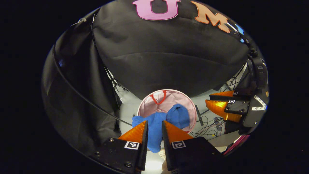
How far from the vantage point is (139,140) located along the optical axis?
2.93 inches

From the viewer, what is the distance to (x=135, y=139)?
0.075m

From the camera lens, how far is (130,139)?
7.2 centimetres
